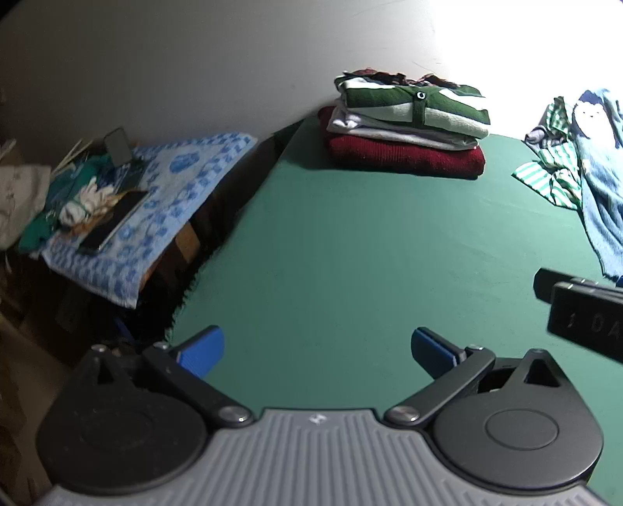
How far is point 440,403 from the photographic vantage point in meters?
0.06

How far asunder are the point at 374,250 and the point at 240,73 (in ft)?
1.72

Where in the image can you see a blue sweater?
(602, 175)

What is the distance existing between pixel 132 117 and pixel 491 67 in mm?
933

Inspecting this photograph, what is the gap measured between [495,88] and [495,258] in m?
0.43

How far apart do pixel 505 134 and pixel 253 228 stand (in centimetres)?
60.4

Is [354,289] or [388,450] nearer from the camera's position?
[388,450]

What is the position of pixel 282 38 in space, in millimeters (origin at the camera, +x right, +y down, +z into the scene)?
(-81, -465, 478)

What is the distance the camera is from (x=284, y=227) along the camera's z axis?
0.37 m

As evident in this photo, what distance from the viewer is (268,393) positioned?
23.3 cm

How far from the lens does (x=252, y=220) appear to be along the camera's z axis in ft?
1.27

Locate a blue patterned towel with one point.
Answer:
(156, 218)

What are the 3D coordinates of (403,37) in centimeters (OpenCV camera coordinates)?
(16.5, -44.6, 44.2)

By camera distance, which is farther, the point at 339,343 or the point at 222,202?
the point at 222,202

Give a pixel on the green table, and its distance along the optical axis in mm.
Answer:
[351, 253], 333 mm

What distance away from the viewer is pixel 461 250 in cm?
32.4

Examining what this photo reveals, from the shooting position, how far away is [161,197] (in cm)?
47.2

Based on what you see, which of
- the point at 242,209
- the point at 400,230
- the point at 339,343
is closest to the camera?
the point at 339,343

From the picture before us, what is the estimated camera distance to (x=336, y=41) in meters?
0.47

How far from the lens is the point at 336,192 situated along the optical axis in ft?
1.35

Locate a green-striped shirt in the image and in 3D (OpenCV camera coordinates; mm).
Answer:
(553,171), at (457, -173, 417)
